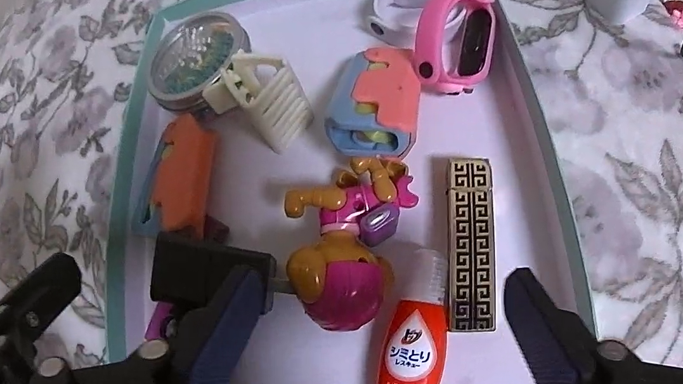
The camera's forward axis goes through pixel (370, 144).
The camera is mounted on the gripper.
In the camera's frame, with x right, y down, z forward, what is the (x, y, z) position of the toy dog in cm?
[-1.3, 3.3, 15.6]
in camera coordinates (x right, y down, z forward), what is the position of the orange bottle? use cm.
[1.3, 7.9, 14.5]
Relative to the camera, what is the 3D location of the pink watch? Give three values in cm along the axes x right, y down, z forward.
[5.0, -7.9, 22.6]
